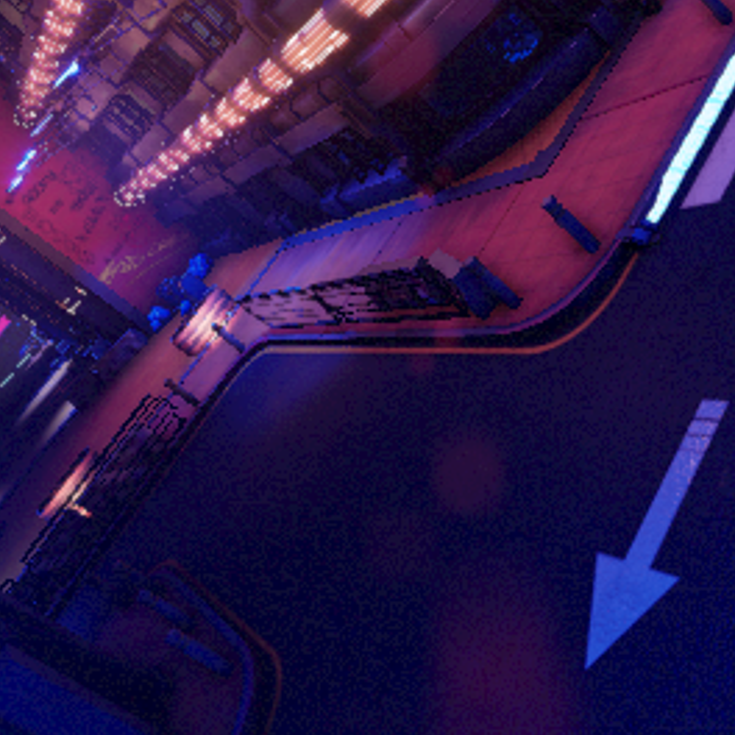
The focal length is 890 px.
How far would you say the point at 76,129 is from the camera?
108ft

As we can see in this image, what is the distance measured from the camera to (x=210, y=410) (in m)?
24.0

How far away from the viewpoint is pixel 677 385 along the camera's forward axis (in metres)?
9.71

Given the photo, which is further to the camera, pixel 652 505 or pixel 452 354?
pixel 452 354

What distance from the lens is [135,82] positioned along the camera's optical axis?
87.8 feet

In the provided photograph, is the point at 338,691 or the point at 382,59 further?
the point at 382,59

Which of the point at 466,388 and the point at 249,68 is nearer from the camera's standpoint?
the point at 466,388

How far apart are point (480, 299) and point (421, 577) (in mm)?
4532

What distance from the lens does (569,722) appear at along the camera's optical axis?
8250 millimetres

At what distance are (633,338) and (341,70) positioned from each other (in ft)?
34.2

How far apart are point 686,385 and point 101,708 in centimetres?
876

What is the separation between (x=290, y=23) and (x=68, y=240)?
68.3 ft

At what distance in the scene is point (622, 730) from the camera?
7735 mm

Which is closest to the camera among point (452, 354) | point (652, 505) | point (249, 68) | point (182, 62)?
point (652, 505)

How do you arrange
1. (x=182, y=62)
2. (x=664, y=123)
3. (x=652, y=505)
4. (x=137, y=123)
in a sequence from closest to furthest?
1. (x=652, y=505)
2. (x=664, y=123)
3. (x=182, y=62)
4. (x=137, y=123)

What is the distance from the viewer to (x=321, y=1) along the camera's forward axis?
16.9 m

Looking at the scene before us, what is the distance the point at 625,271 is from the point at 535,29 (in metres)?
7.87

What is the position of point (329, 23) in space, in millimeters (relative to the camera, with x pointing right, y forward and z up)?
(-690, 16491, 6652)

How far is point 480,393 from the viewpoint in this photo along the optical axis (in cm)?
1313

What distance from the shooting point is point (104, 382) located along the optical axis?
126ft

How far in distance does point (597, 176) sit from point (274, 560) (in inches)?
322

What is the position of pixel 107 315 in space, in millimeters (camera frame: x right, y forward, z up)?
(-10832, 38596, 2435)

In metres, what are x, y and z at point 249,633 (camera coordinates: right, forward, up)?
(-1.72, 14.29, -3.90)
